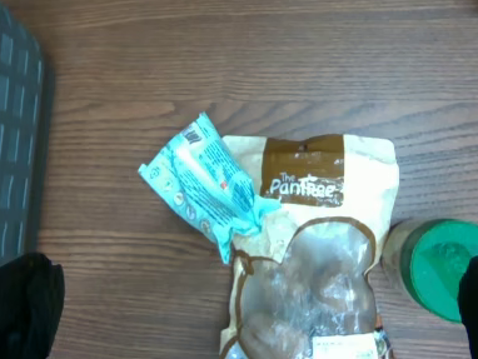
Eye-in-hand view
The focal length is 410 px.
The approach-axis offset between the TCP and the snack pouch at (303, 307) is 15.1 cm.
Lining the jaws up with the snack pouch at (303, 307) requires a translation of 4.1 cm right and 18.4 cm down.
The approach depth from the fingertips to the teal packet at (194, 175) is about 21.5 cm.
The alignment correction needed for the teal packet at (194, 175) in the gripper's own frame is 4.5 cm left and 10.5 cm down.
